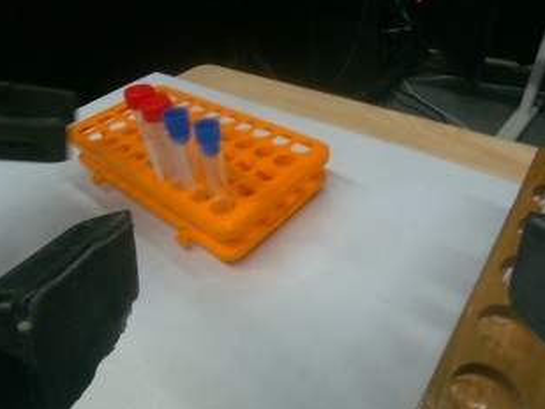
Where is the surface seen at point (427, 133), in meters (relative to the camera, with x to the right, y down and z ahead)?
(0.178, -0.082, 0.433)

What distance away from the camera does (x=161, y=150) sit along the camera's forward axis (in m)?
0.269

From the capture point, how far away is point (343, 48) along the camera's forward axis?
5.031 feet

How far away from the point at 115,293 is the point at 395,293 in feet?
0.714

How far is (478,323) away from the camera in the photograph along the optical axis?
0.145 metres

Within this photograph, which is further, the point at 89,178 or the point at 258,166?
the point at 89,178

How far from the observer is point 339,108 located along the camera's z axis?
49.9cm

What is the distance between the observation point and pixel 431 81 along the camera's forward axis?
1831mm

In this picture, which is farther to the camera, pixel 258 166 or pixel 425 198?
pixel 425 198

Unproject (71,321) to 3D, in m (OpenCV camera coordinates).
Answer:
(-0.034, 0.020, 0.066)

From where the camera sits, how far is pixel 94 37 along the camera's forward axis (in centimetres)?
108.9

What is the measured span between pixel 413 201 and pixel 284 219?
110 mm

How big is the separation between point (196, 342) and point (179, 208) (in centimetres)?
9.7

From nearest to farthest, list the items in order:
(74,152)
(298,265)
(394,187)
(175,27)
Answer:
1. (298,265)
2. (394,187)
3. (74,152)
4. (175,27)

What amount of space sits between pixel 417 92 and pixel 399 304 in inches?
68.33

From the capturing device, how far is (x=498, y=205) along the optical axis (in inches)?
12.10

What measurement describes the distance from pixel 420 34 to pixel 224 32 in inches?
36.83

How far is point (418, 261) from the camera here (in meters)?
0.275

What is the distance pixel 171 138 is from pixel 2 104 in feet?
0.410

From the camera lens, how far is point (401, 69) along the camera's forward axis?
70.84 inches

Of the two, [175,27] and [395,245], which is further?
[175,27]

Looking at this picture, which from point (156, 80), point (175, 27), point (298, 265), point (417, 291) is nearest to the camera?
point (417, 291)

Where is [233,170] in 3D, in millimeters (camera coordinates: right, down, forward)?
(-30, -27, 304)
